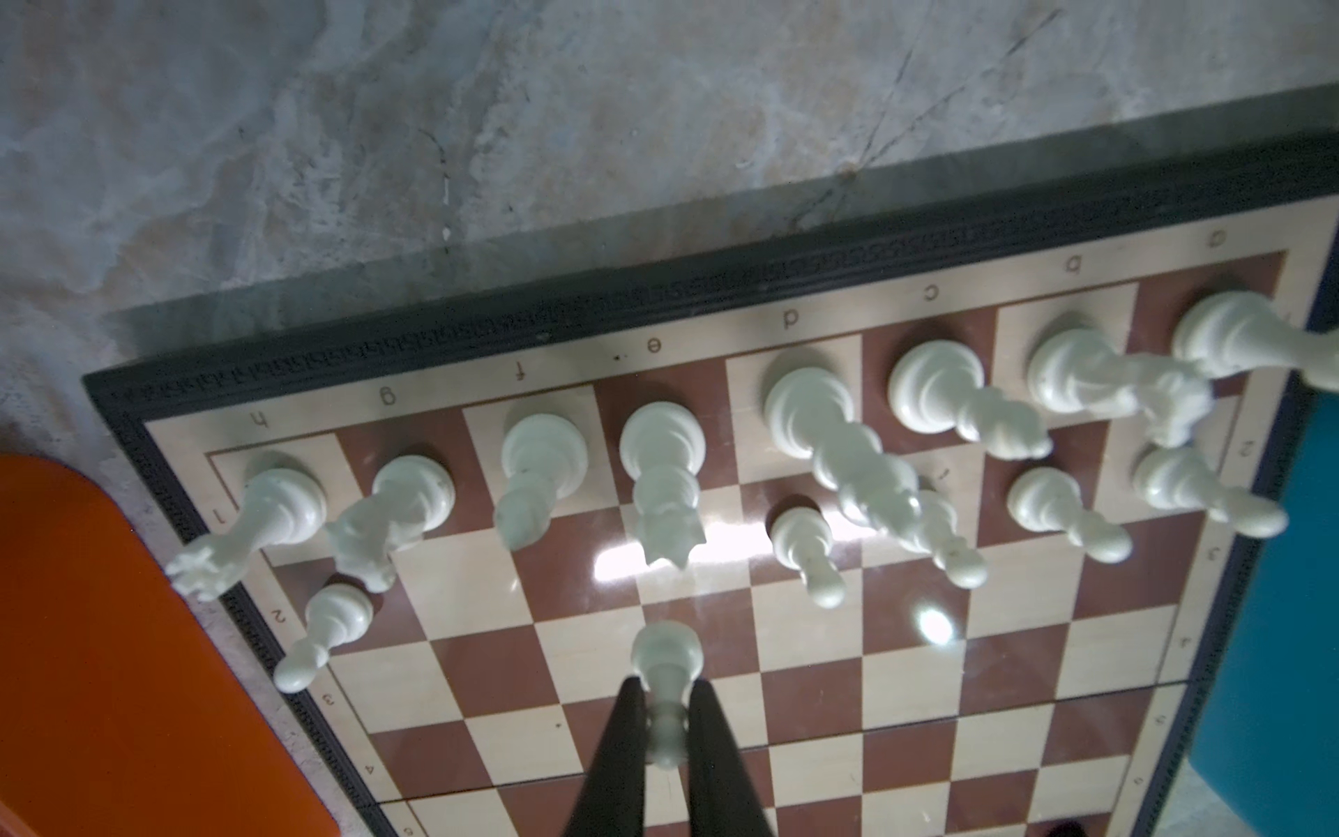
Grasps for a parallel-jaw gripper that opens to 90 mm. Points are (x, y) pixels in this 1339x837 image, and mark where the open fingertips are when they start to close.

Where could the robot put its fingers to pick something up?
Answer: [[213, 456], [335, 564]]

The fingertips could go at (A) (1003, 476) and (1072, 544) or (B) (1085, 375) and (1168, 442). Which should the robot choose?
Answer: A

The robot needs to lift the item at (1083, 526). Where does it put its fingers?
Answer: [[1006, 546], [1089, 454]]

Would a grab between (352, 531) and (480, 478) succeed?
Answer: Yes

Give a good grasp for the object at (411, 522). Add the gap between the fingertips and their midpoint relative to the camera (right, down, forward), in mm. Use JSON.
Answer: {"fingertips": [[342, 467], [472, 528]], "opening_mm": 31, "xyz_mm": [-58, 15, 110]}

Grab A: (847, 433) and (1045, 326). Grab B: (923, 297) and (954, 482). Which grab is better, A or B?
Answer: B

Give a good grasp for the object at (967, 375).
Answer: [[924, 516], [957, 246]]

